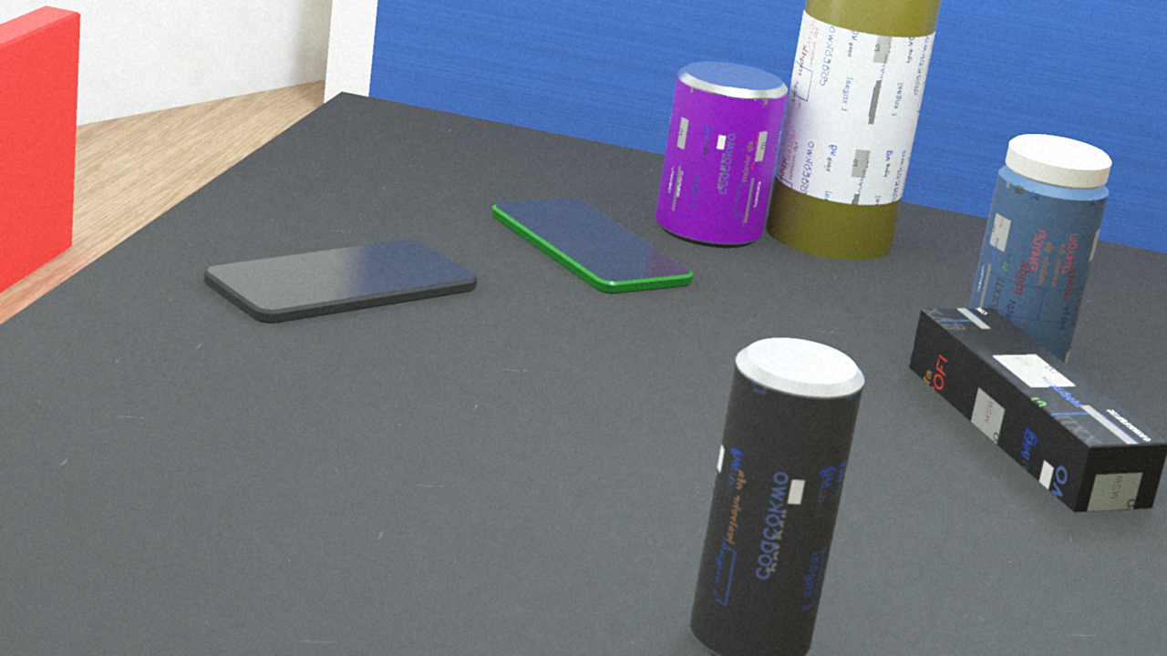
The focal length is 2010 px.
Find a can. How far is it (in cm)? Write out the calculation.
Position in the image: (720, 154)
Edge pixels: (705, 245), (735, 64)
Apparent size = √((735 − 705)² + (245 − 64)²) = 183 px
Real size ≈ 12.3 cm
Distance from the camera = focal length × real size ÷ apparent size = 2010 × 12.3 ÷ 183 = 135.1 cm
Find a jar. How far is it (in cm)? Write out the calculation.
Position in the image: (1043, 237)
Edge pixels: (1018, 327), (1064, 138)
Apparent size = √((1064 − 1018)² + (327 − 138)²) = 195 px
Real size ≈ 11.5 cm
Distance from the camera = focal length × real size ÷ apparent size = 2010 × 11.5 ÷ 195 = 118.5 cm
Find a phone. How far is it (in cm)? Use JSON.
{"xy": [338, 281], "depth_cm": 117.7}
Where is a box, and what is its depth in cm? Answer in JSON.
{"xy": [1038, 410], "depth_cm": 106.4}
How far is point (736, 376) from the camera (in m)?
0.820
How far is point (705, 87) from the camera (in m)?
1.307
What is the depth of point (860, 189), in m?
1.338
